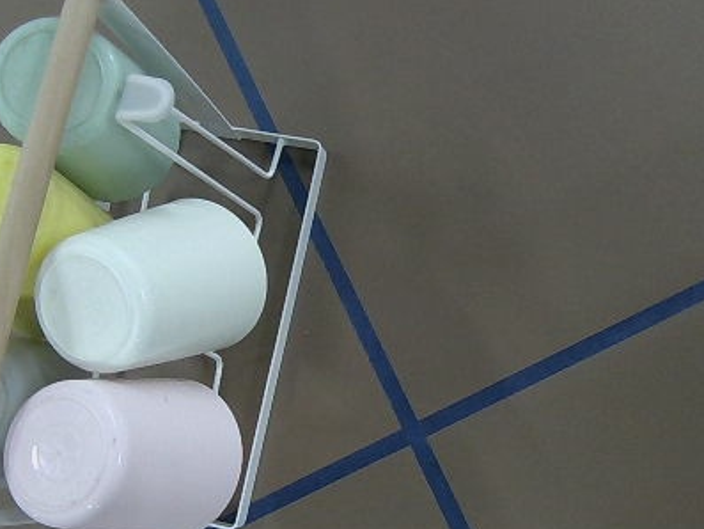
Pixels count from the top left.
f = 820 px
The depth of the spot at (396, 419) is 454 millimetres.
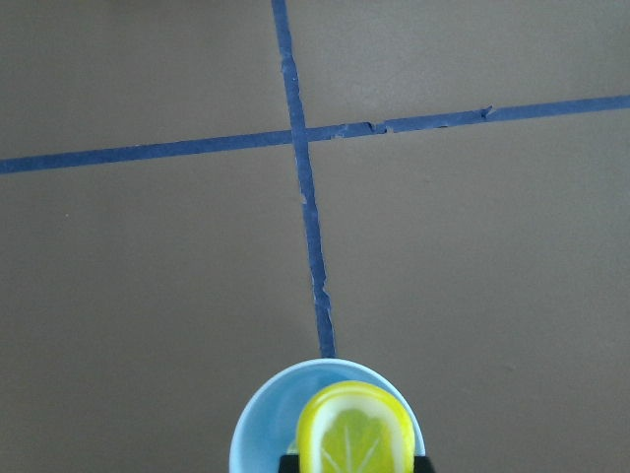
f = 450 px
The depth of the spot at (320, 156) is 298 millimetres.
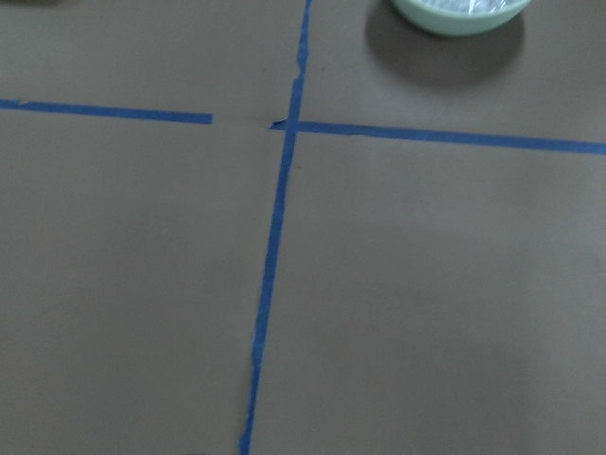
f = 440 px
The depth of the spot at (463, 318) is 329 millimetres.
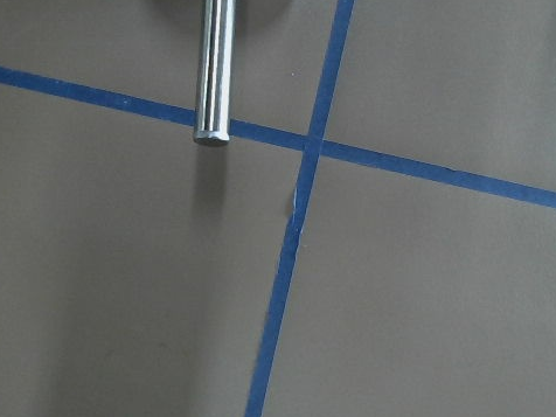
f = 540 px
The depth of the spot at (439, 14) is 336 millimetres.
